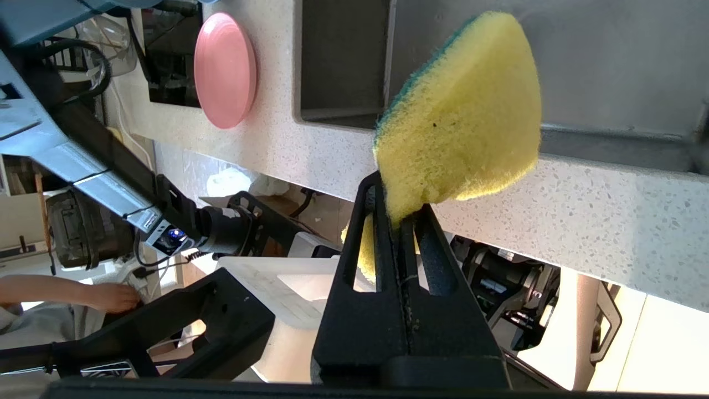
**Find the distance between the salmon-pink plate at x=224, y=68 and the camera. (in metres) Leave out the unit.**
0.654

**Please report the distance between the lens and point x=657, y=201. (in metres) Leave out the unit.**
0.286

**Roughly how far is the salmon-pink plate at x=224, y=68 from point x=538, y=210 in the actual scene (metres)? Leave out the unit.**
0.575

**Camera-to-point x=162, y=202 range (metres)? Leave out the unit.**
0.535

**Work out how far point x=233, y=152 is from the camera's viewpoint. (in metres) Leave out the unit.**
0.721

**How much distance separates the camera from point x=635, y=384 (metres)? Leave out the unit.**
1.078

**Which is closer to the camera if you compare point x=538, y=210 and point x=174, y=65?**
point x=538, y=210

